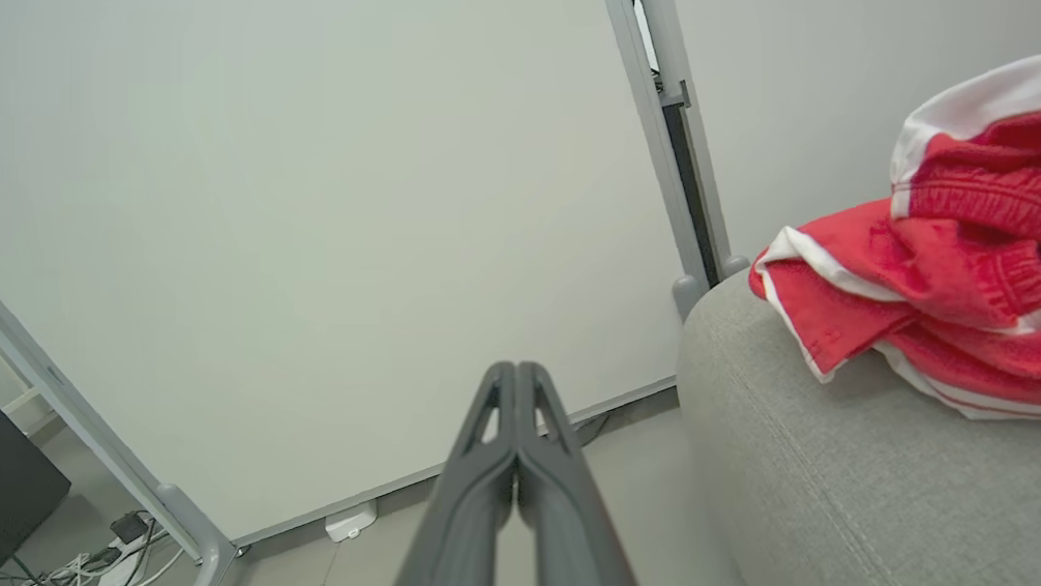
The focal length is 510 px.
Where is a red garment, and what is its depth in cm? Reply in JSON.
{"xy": [1005, 279], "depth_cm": 21.2}
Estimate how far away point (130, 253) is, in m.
0.717
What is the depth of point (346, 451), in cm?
89.1
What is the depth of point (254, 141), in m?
0.661
